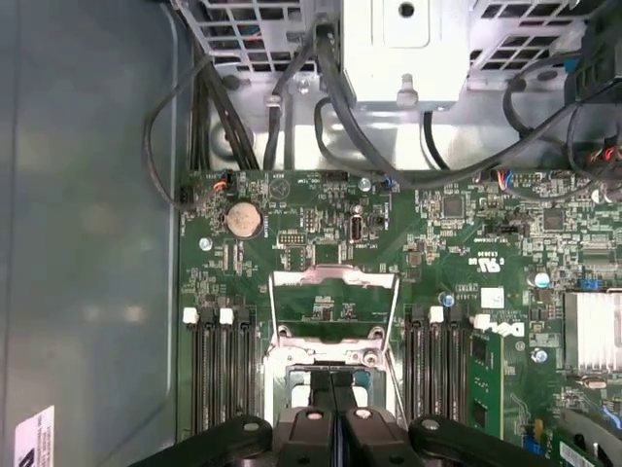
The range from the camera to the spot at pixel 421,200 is 227 millimeters.
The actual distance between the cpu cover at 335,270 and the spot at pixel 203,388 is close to 104 millimeters.
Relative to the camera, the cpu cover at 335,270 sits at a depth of 223 millimeters.
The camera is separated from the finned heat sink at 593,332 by 211 millimeters.
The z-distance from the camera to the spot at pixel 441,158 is 228 millimeters.
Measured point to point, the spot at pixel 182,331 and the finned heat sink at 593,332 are 233 millimeters apart.
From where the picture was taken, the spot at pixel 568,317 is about 216 millimeters away.
